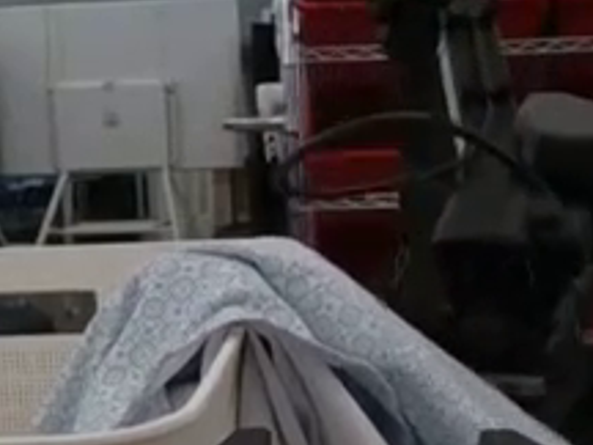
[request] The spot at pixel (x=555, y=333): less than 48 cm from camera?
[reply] Yes
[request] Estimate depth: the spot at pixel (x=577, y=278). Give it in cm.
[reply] 39.5 cm
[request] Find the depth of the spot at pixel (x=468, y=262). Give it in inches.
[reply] 16.1 in
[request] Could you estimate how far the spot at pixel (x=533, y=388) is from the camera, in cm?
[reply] 34.8 cm
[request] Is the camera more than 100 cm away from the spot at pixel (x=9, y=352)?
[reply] No
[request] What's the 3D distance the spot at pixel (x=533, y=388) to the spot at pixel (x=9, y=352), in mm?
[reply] 308 mm
